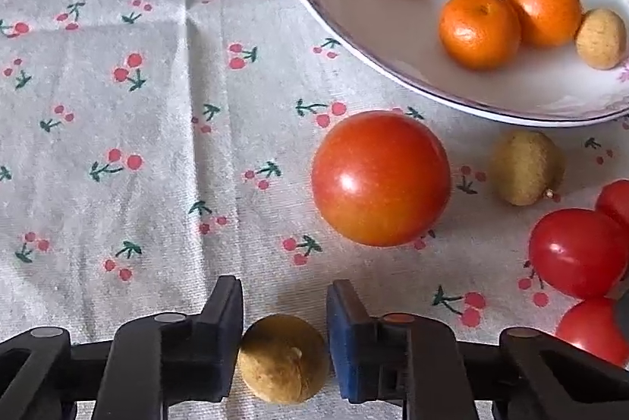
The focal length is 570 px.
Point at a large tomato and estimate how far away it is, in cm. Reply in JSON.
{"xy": [382, 178], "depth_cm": 16.2}
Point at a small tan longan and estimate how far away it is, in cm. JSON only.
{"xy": [281, 359], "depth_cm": 14.0}
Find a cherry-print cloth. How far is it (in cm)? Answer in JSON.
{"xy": [61, 104], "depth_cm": 21.3}
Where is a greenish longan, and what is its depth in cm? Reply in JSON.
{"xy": [526, 168], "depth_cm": 18.0}
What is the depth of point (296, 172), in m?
0.202
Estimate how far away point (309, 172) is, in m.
0.202
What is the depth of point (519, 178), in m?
0.181
